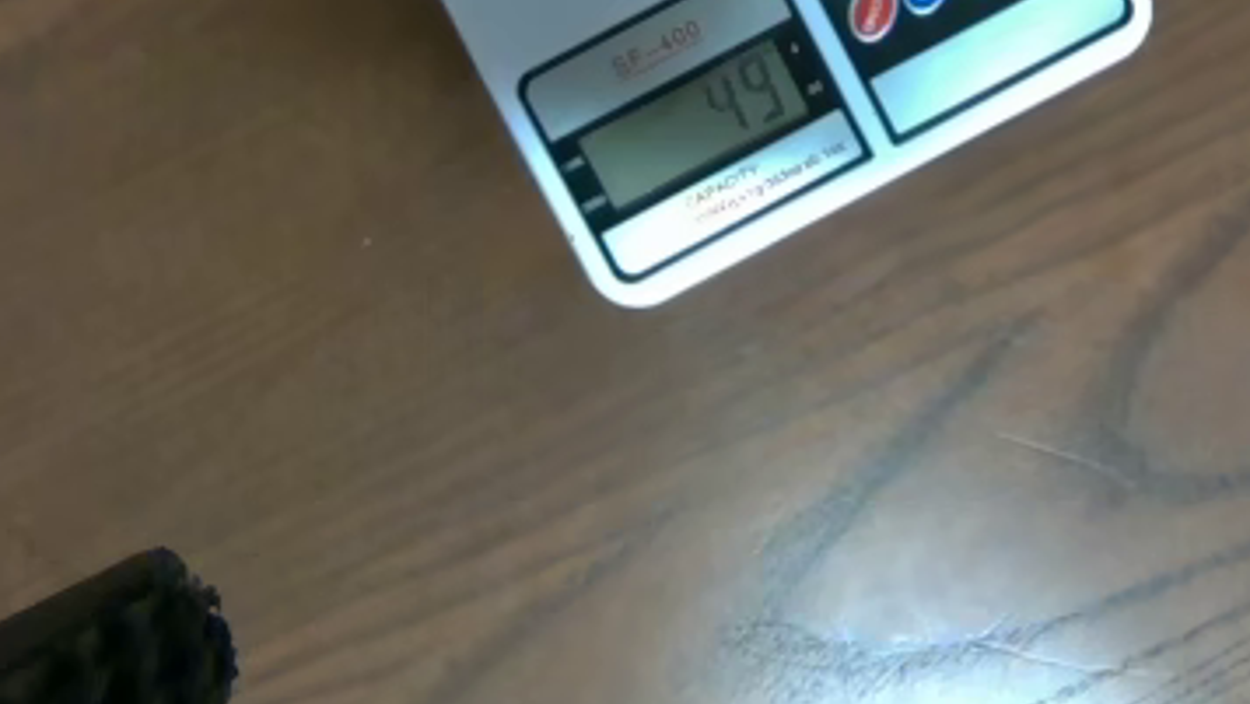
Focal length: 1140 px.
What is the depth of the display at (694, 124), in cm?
26.7
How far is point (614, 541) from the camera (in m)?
0.28
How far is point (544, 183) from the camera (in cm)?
26.8
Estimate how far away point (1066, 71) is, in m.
0.27
